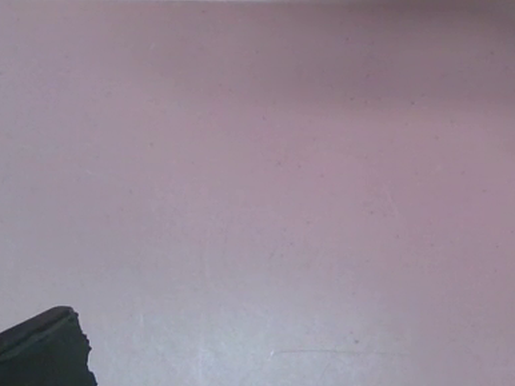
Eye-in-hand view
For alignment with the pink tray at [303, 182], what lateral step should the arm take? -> Left 0.011m.
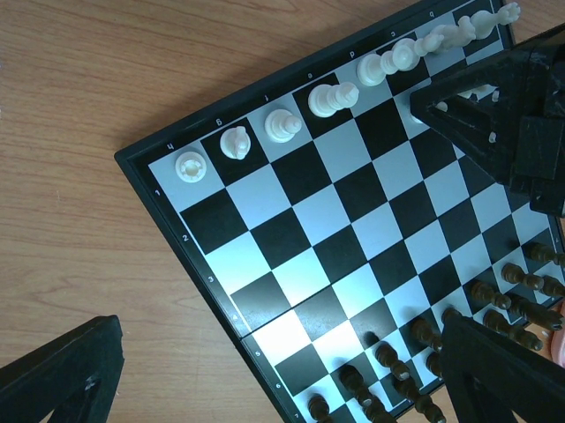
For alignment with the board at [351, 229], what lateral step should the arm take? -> Right 0.048m.
